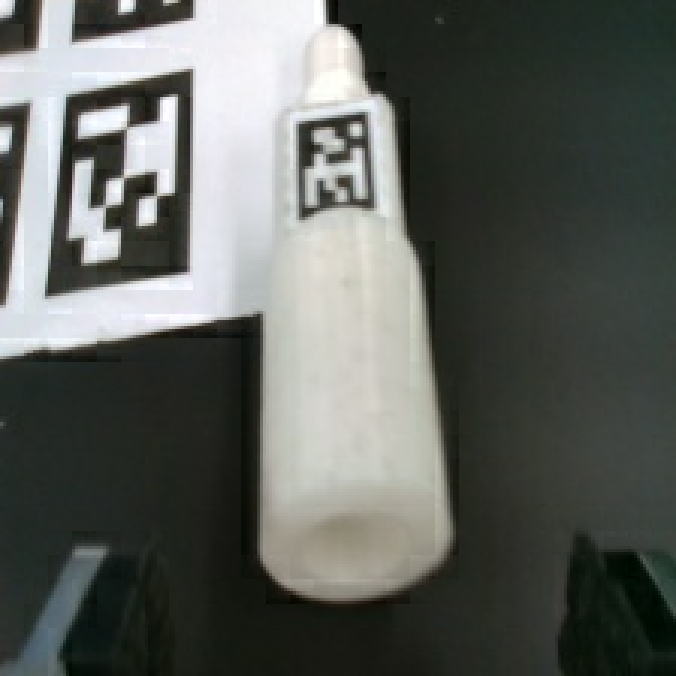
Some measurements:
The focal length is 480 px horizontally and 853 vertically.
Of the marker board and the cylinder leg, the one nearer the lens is the cylinder leg.
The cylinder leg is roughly 1.5 inches across.
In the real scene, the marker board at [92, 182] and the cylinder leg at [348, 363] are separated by 4.6 inches, point to point.
